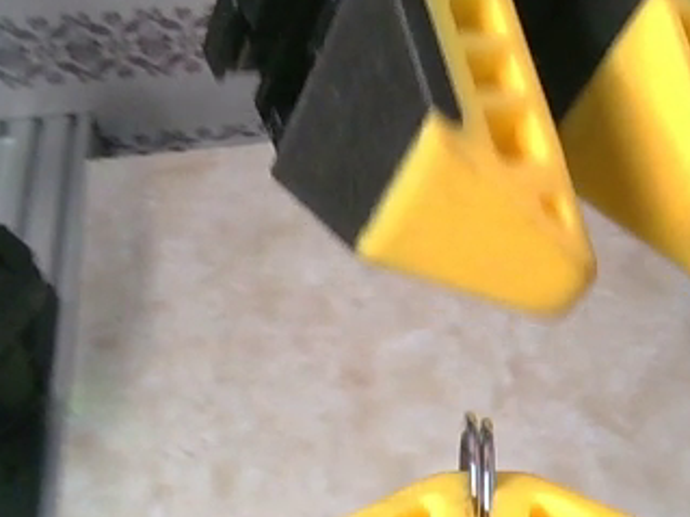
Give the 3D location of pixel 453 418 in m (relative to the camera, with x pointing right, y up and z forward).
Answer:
(0.075, -0.109, 0.589)

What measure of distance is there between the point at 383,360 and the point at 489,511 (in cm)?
54.6

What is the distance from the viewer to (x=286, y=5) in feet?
0.57

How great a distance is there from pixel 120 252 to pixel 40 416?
0.16 meters

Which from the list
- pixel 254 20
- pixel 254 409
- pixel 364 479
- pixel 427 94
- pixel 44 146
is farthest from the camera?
pixel 44 146

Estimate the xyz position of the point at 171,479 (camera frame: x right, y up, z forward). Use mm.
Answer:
(-106, -138, 569)

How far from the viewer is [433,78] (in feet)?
0.43

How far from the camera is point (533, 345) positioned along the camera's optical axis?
63.0 centimetres

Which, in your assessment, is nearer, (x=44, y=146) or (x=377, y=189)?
(x=377, y=189)

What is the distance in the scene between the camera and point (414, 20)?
0.440ft

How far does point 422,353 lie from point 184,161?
0.29 metres

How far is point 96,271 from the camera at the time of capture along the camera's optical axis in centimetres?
69.2

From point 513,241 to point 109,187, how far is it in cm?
66.3

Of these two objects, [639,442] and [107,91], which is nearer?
[639,442]

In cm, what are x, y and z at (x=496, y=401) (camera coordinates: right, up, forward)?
(10.7, -10.0, 59.7)

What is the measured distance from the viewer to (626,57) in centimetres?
18.3

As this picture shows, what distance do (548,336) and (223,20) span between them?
49.6cm

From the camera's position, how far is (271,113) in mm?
187

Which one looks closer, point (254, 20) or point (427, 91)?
point (427, 91)

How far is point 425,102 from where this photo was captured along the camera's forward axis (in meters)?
0.13

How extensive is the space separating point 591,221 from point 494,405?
211 millimetres

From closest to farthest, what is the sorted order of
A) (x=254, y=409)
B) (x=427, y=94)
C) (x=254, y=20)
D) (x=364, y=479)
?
(x=427, y=94)
(x=254, y=20)
(x=364, y=479)
(x=254, y=409)

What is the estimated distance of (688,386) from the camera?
0.60 m
